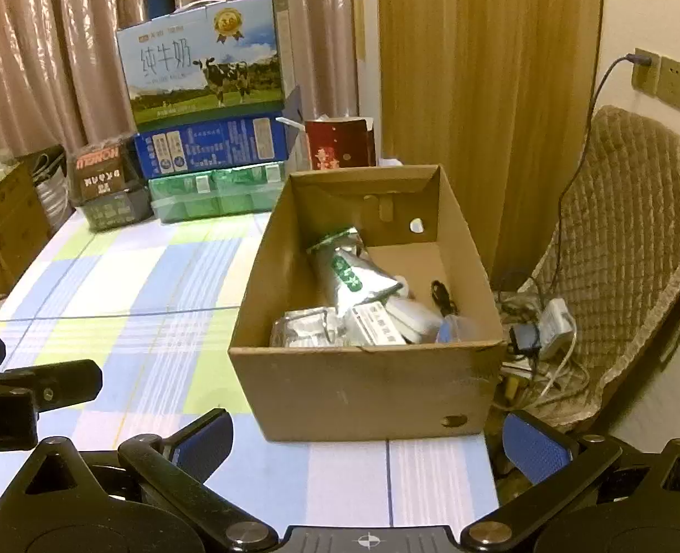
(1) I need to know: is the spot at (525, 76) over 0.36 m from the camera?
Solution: yes
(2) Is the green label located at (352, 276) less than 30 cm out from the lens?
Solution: no
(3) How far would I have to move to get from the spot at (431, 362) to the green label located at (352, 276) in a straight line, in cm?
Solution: 21.4 cm
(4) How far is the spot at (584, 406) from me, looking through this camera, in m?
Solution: 0.711 m
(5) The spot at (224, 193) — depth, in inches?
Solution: 28.2 in
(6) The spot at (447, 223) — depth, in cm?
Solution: 52.0 cm
